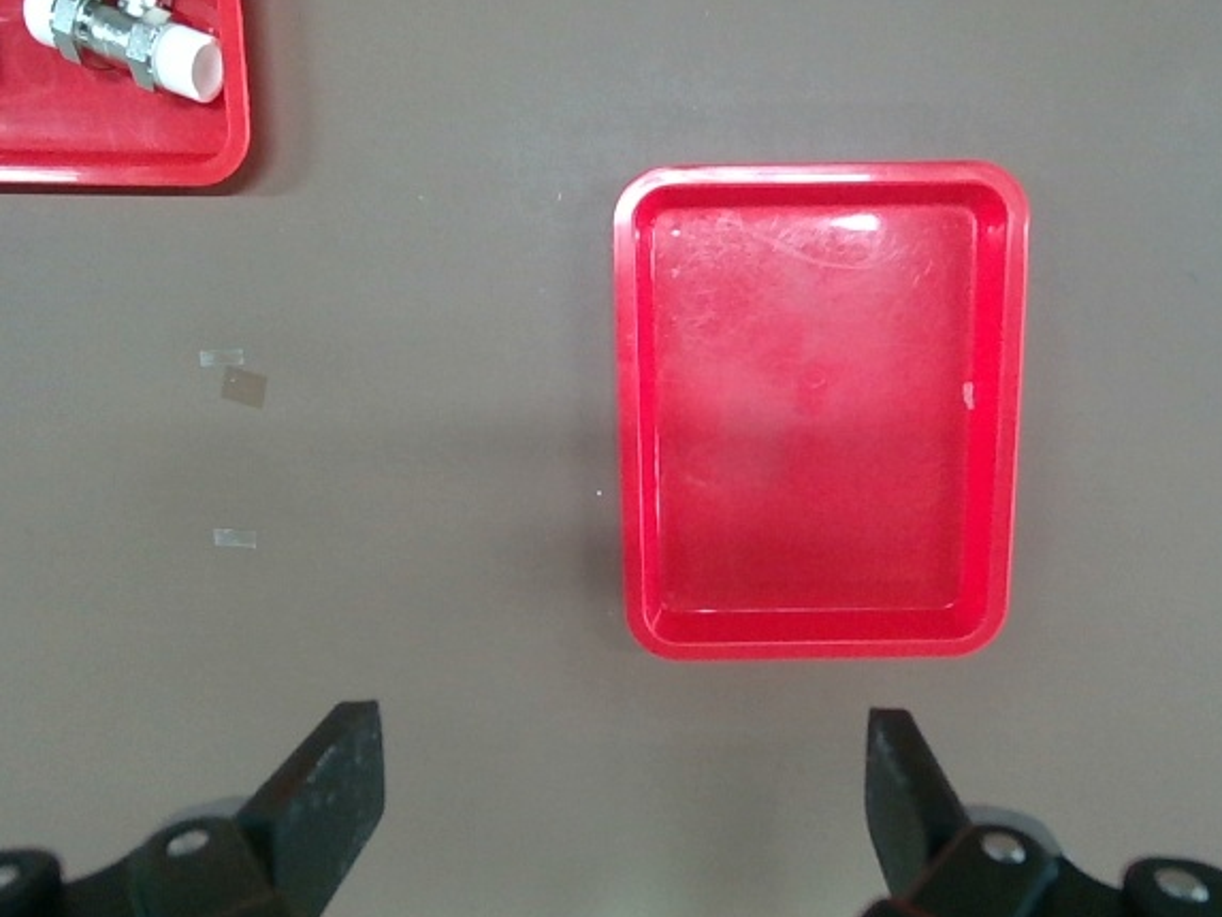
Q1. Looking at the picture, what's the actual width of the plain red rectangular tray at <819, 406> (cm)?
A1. ~26.5 cm

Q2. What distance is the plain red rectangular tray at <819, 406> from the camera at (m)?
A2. ~0.572 m

